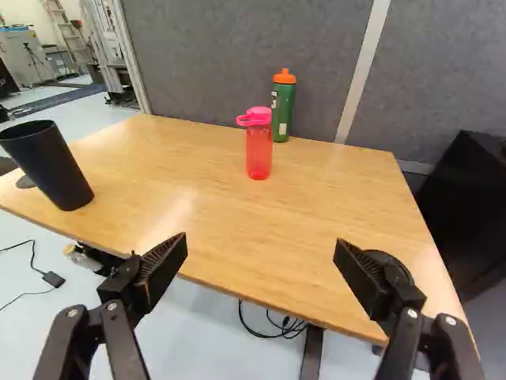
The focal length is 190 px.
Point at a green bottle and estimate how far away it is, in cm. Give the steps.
Position in the image: (283, 86)
Endpoints: (271, 104), (293, 106)
Size in pixels = sqrt((293 - 271)^2 + (106 - 104)^2) = 22 px
True size: about 6.9 cm
Depth = focal length * true size / size in pixels = 190 * 6.9 / 22 = 59.6 cm
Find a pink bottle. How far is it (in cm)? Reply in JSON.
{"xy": [255, 120], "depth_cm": 41.3}
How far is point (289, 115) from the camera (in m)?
0.63
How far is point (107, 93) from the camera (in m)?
3.73
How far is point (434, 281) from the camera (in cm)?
31.2
